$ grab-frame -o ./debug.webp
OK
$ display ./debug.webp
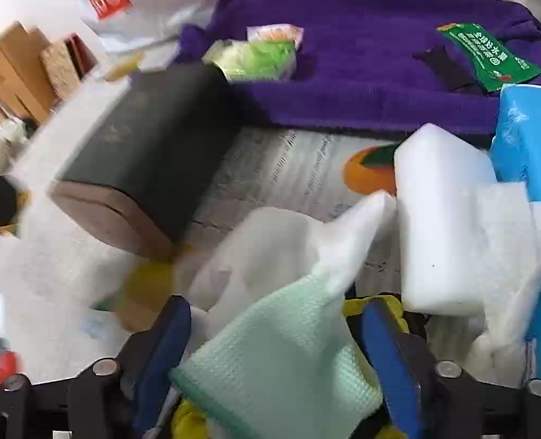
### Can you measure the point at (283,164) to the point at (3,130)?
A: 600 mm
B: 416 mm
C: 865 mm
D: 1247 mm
D

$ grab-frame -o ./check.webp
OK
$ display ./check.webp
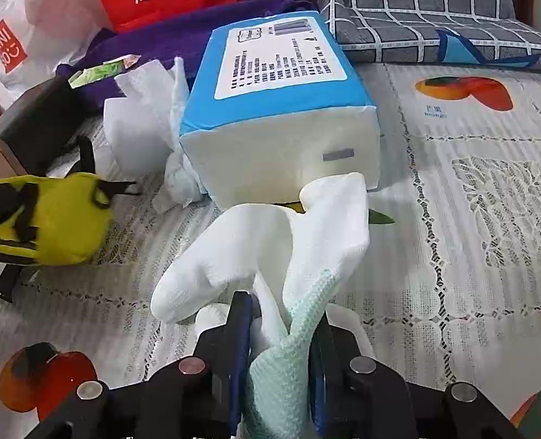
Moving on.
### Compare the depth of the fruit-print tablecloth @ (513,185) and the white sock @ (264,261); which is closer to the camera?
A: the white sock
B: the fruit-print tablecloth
A

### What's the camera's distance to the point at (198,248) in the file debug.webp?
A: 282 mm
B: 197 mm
B

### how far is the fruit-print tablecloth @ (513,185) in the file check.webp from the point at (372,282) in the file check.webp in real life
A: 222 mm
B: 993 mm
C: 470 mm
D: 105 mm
D

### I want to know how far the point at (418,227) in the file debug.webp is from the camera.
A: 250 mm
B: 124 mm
B

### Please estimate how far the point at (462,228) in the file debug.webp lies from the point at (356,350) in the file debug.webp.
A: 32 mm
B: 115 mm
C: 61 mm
C

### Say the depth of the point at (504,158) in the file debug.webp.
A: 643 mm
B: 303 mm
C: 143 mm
C

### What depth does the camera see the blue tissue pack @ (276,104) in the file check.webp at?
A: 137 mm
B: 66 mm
A

